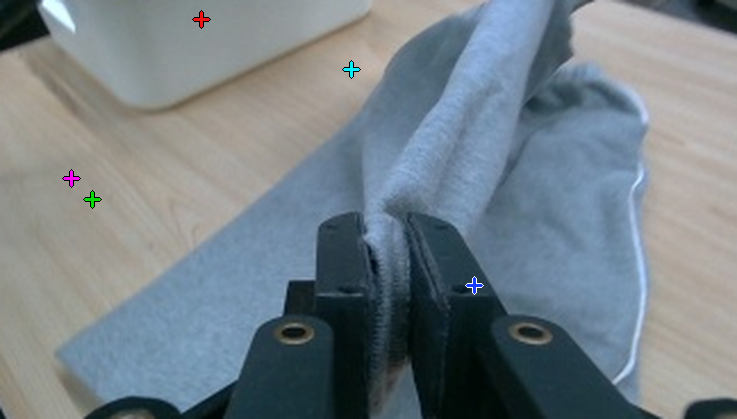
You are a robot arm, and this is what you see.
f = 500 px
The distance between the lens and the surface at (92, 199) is 30.9 centimetres.
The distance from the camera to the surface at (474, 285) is 7.9 centimetres.
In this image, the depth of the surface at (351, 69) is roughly 42.0 centimetres.
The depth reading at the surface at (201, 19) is 34.7 centimetres.
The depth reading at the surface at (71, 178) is 32.2 centimetres.
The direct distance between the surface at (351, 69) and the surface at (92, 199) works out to 22.7 centimetres.
